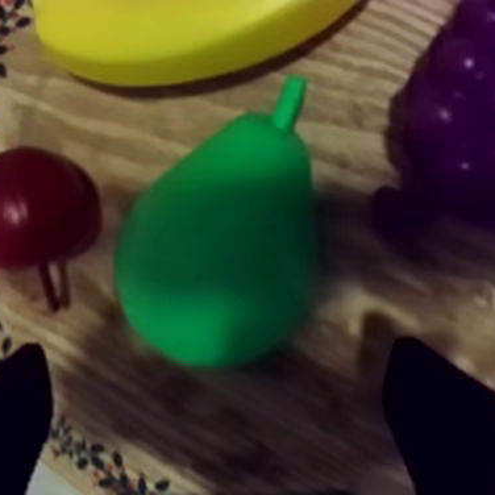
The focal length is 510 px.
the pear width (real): 6.0 cm
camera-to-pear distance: 14.3 cm
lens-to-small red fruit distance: 18.1 cm
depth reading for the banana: 16.4 cm
